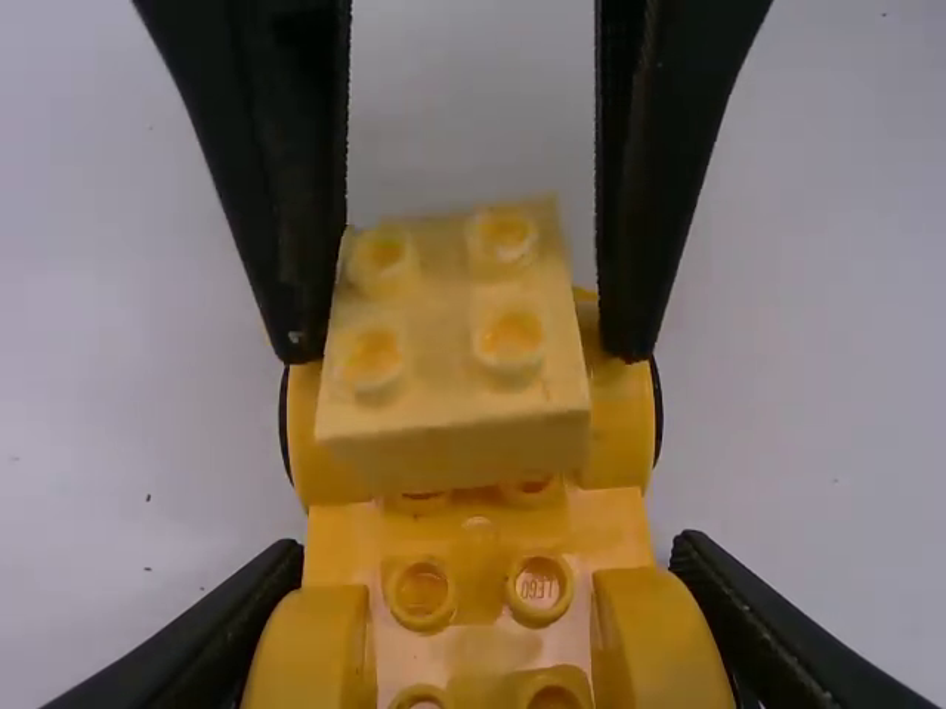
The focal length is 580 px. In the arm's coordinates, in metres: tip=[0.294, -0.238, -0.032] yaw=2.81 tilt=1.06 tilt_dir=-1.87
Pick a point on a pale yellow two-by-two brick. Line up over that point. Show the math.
Pale yellow two-by-two brick: pixel (451, 347)
Where the gripper would land: (488, 569)
Error right in the picture ≈ -0.001 m
Error up in the picture ≈ 0.016 m
Picture right, in the arm's axes = (cos(yaw), sin(yaw)) = (cos(2.81), sin(2.81)) = (-0.946, 0.326)
Picture up, in the arm's axes = (-sin(yaw), cos(yaw)) = (-0.326, -0.946)
Move = error right · picture right + error up · picture up = -0.001 · (-0.946, 0.326) + 0.016 · (-0.326, -0.946) = (-0.004, -0.015) m
New position = tip + move = (0.294, -0.238) + (-0.004, -0.015) = (0.290, -0.253) m
Length of the move = √((-0.004)² + (-0.015)²) = 0.016 m
Already lined up (within 0.02 m)? 0.016 < 0.02, so yes
